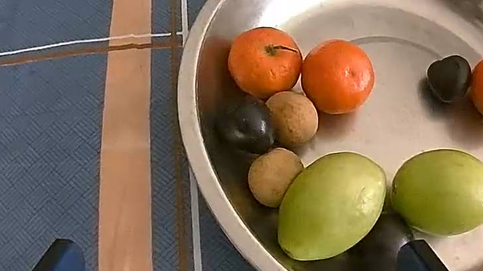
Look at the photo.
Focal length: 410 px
Query: In the camera view, does sliding the green apple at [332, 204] away from the dark fruit at [244, 126] mean moving it left or right?
(A) right
(B) left
Result: A
Query: A puck slides from the green apple horizontally toward the left border of the image. Will it go over the image's central vertical line?
(A) yes
(B) no
Result: A
Query: To guard the dark fruit at [244, 126] against a sideways collision with the orange fruit at [336, 70], on which side of the dark fruit at [244, 126] should a bumper go, right or left?
(A) left
(B) right
Result: B
Query: Starting a slow downward pan at the top of the picture, which would a viewer see before the other: the orange fruit at [336, 70] or the green apple?
(A) the orange fruit
(B) the green apple
Result: A
Query: Rejecting the object shown higher in the frame, which of the orange fruit at [336, 70] or the green apple would be chosen?
(A) the orange fruit
(B) the green apple
Result: B
